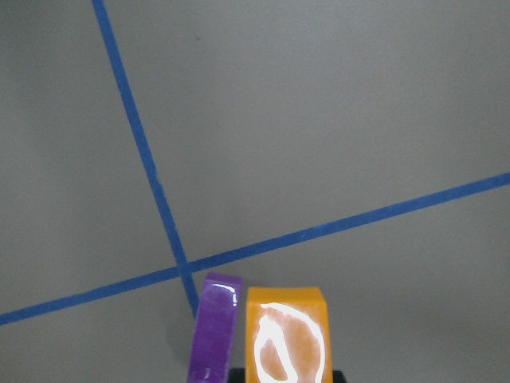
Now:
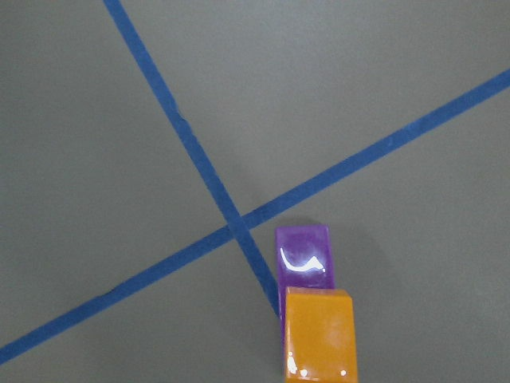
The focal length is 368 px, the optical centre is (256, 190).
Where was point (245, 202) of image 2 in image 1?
[192, 253]
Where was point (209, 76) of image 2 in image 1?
[185, 154]
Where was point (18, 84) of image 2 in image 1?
[38, 125]
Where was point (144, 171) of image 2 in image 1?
[123, 213]
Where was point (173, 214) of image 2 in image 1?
[139, 249]
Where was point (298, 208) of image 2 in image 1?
[229, 266]
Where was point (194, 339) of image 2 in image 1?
[138, 339]
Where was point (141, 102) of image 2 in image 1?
[130, 162]
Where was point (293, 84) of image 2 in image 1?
[245, 175]
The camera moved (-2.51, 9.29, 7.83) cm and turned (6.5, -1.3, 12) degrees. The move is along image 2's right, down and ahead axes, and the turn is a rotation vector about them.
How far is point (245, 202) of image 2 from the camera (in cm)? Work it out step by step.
Same point in image 1: (192, 253)
Lens distortion: small
With the camera's turn undone = (192, 253) rotated by (-6.5, 1.3, -12) degrees = (218, 308)
Shift in y = 308 - 202 = 106 px
Pixels from centre = 308 - 190 = 118 px
Depth = (focal length * move down - pixels from centre * move ahead) / shift = (368 * 9.29 - 118 * 7.83) / 106 = (3418.72 - 923.94) / 106 = 2494.78 / 106 = 23.5 cm
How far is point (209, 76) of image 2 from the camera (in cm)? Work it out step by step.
Same point in image 1: (185, 154)
Lens distortion: small
With the camera's turn undone = (185, 154) rotated by (-6.5, 1.3, -12) degrees = (192, 210)
Shift in y = 210 - 76 = 134 px
Pixels from centre = 210 - 190 = 20 px
Depth = (focal length * move down - pixels from centre * move ahead) / shift = (368 * 9.29 - 20 * 7.83) / 134 = (3418.72 - 156.6) / 134 = 3262.12 / 134 = 24.3 cm
